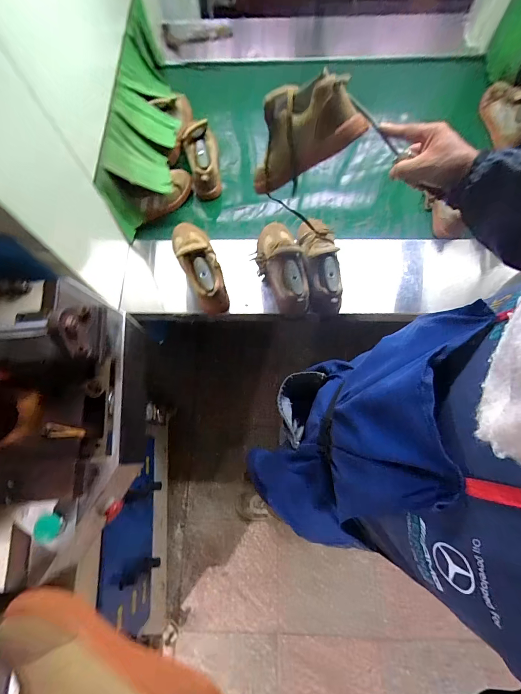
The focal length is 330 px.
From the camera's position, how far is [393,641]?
1196 millimetres

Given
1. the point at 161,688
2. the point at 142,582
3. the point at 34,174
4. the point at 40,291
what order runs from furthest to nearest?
the point at 142,582 > the point at 34,174 > the point at 40,291 > the point at 161,688

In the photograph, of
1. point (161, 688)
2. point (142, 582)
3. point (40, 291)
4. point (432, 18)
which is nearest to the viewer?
point (161, 688)

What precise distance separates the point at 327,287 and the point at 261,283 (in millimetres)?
192

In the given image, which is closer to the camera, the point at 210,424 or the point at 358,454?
the point at 358,454

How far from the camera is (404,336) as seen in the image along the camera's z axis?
42.5cm

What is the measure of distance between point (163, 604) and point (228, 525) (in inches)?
13.67

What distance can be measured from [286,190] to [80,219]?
0.55 meters

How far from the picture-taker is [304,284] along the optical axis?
804 millimetres

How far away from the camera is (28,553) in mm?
508

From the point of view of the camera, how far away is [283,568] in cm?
129.0

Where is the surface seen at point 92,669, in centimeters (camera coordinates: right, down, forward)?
(-16.1, 30.9, 31.5)

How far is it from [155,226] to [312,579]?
1.39 m

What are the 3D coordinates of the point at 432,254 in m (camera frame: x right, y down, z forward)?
(0.502, -0.270, 0.957)

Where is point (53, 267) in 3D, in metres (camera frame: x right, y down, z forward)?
(-0.422, -0.162, 0.671)

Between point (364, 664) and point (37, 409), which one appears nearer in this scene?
point (37, 409)

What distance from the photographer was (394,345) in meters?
0.43

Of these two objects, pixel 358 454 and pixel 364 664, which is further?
pixel 364 664

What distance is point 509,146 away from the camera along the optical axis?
974mm

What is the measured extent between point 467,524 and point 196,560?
133.4 centimetres

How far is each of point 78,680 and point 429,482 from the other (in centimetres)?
37.1

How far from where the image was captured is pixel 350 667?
1.18m

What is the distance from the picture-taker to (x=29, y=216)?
82.2cm
